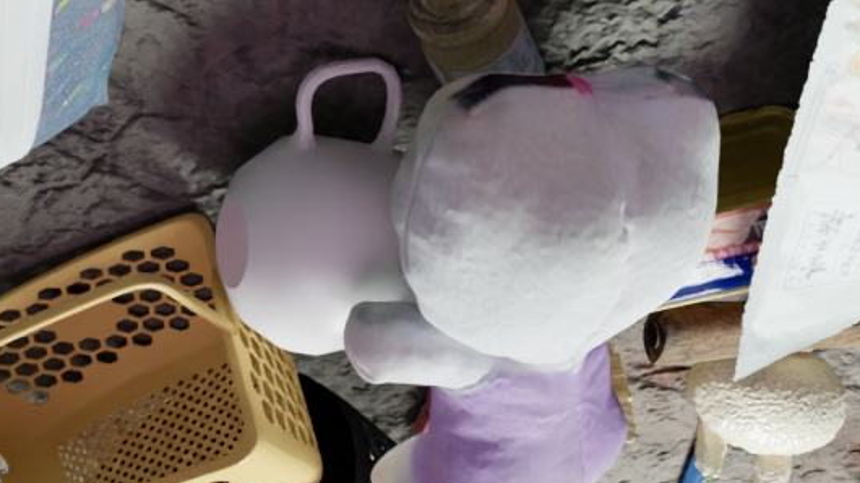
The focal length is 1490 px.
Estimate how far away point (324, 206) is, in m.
0.563
